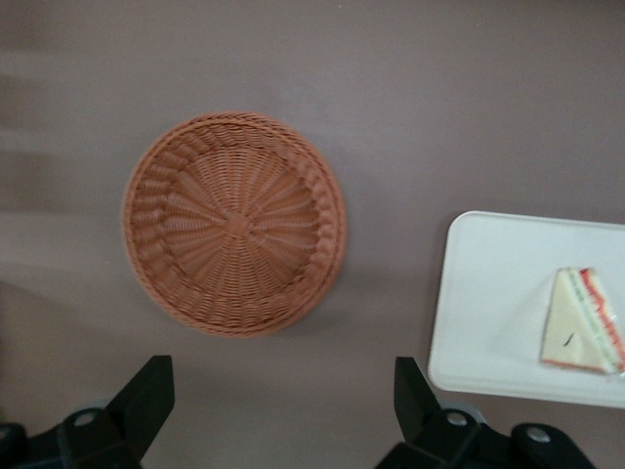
1. Estimate the camera's range to the surface at (540, 330). Measure in cm. Return JSON.
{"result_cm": 54.9}
2. How far is the surface at (303, 439) from where the picture was taken (cm)? Return JSON.
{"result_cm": 58.6}
3. Tell me the distance between the surface at (304, 418) and the surface at (481, 239). Measure in cm. Return JSON.
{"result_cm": 37.6}
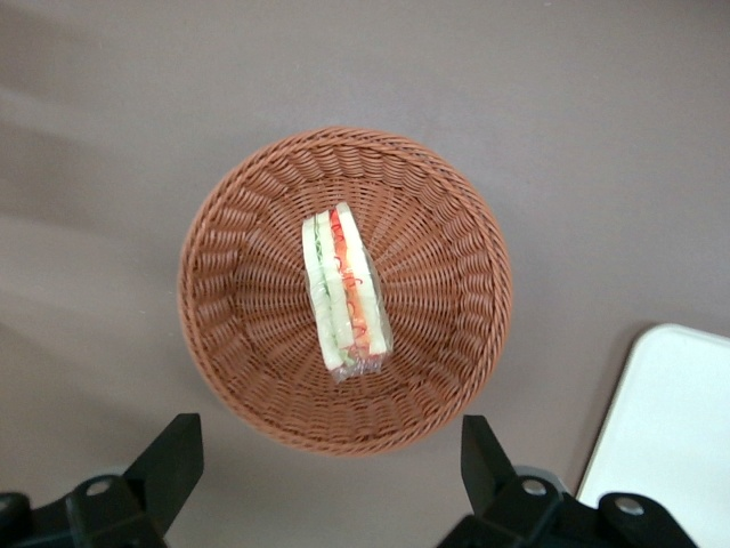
4. Estimate the camera's range to the surface at (452, 194). Measure in cm. Return JSON.
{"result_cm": 37.2}
5. How far is the surface at (90, 483) from where the picture was taken (cm)? Return JSON.
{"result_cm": 10.5}
6. Tell me the distance between the surface at (50, 389) and the surface at (299, 71). Measure in cm. Return JSON.
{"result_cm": 41.4}
